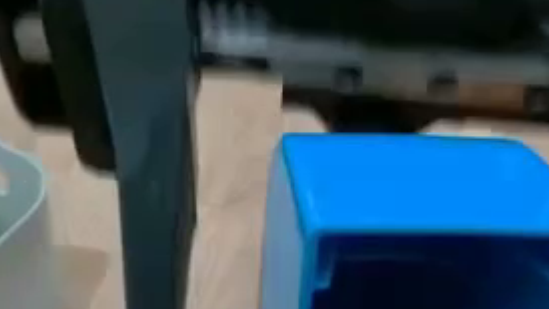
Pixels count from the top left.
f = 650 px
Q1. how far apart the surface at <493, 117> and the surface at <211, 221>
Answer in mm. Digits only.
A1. 218

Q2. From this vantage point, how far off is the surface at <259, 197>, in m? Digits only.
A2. 0.360

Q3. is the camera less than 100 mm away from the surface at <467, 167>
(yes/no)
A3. yes

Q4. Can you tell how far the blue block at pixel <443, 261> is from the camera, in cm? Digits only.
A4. 9.9

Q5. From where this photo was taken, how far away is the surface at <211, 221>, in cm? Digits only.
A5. 34.4

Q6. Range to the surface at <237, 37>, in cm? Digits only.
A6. 14.1

